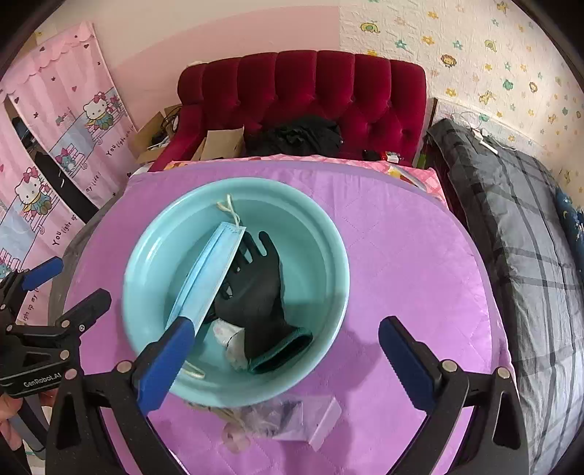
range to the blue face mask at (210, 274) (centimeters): 28.5
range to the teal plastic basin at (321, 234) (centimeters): 24.5
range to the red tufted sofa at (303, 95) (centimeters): 84.1
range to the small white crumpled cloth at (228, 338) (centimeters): 24.5
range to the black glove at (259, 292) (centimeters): 21.9
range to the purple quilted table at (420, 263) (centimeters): 29.5
